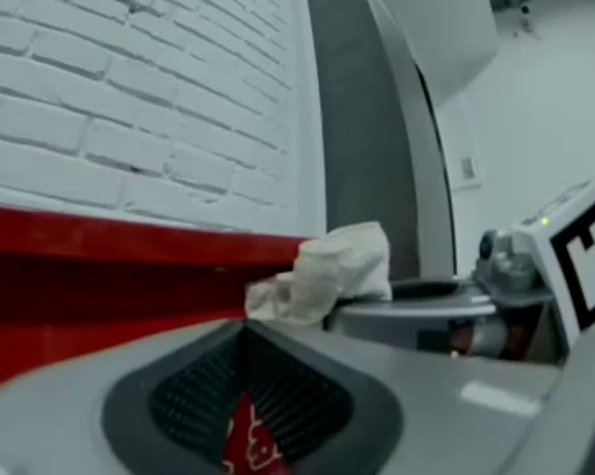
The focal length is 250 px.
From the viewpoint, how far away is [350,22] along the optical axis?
536 mm

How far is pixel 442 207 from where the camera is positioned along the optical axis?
638 mm

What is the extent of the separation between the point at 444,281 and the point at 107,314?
21.7cm

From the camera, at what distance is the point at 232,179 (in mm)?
420

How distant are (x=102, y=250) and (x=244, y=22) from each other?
0.648 meters

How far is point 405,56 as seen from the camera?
2.125 feet

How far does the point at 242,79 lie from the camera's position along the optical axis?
0.445 metres

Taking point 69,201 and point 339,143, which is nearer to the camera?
point 69,201

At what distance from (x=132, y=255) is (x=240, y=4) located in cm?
69.7

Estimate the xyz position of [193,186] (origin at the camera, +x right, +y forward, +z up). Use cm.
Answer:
(-16.2, 35.9, 7.9)

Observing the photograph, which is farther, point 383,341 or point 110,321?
point 383,341

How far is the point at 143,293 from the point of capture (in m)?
0.102

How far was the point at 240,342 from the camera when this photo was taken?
0.105m

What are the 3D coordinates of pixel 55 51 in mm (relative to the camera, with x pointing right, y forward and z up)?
(-323, 175, 256)

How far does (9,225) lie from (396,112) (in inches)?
22.59

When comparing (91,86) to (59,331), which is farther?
(91,86)

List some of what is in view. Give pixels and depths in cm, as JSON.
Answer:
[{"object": "box", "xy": [73, 291], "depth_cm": 7.7}, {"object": "cloth", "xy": [331, 273], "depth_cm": 15.7}]

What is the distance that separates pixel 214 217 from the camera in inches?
15.35
